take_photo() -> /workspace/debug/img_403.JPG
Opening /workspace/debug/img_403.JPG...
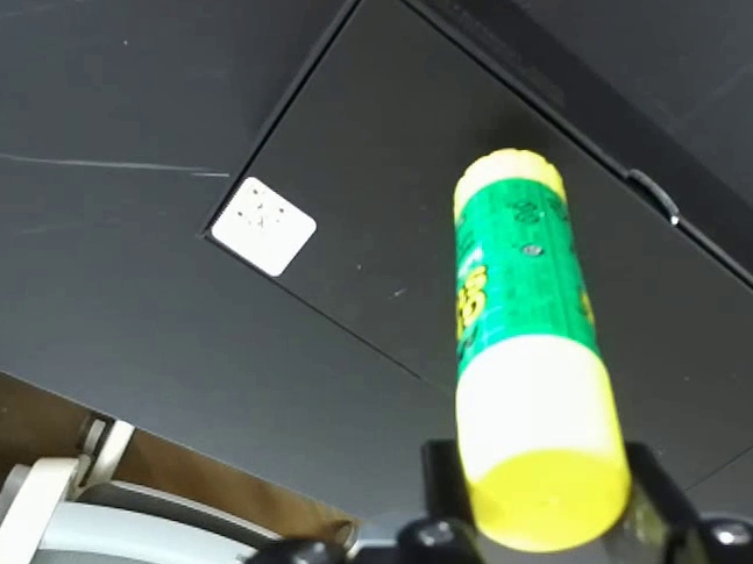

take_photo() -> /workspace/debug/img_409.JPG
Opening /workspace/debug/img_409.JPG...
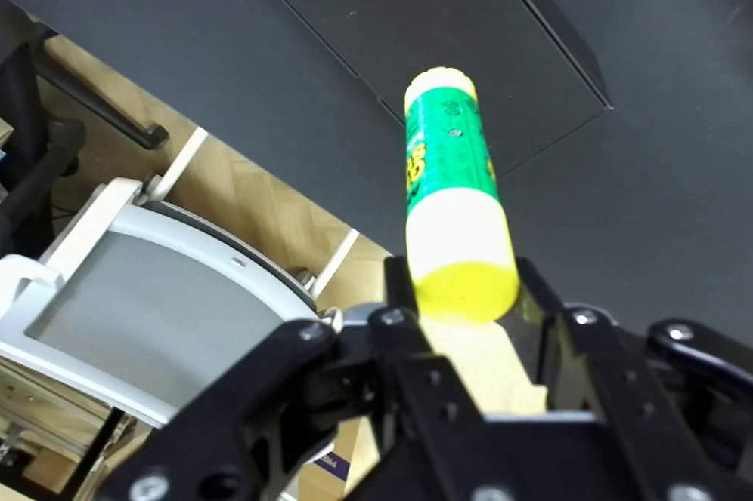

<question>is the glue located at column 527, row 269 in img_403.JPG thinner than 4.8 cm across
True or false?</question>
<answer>True</answer>
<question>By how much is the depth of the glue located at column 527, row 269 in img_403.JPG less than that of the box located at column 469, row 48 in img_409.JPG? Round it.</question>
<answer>12 cm</answer>
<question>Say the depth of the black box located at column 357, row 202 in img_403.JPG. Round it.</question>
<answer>Approx. 26 cm</answer>
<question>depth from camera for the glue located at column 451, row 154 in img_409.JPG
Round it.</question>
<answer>Approx. 18 cm</answer>
